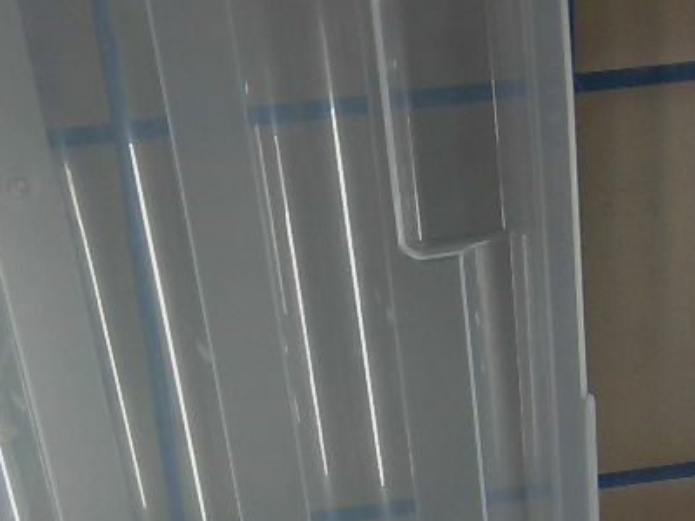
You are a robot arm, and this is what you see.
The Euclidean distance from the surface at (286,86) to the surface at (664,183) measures twenty-two centimetres.
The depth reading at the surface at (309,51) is forty-two centimetres.
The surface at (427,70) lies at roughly forty-four centimetres from the camera.
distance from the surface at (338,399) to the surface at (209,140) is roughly seventeen centimetres
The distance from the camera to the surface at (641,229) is forty-seven centimetres.
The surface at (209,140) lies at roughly forty-three centimetres from the camera.
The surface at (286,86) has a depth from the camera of forty-three centimetres.
